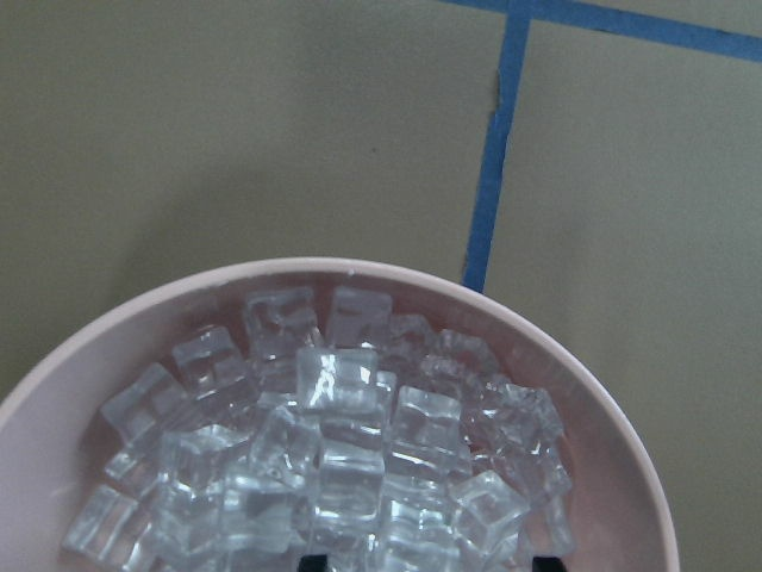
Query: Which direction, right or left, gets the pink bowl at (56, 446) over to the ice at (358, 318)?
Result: Right.
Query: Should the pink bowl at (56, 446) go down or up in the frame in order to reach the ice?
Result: Up.
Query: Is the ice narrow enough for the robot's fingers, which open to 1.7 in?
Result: Yes.
